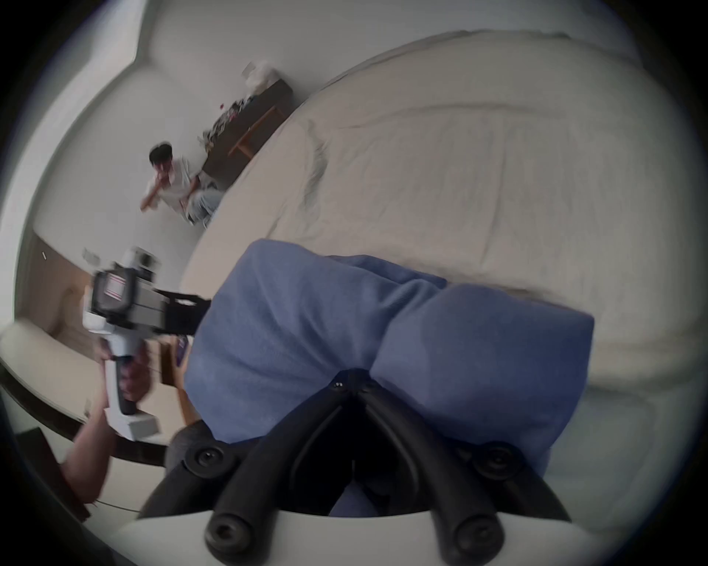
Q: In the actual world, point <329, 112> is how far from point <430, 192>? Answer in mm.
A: 454
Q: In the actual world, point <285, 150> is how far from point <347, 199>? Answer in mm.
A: 393
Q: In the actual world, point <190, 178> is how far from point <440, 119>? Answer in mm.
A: 1905
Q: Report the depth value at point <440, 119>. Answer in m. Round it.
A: 0.16
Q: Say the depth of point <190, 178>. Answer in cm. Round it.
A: 122
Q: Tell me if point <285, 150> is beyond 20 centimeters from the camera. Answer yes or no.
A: Yes
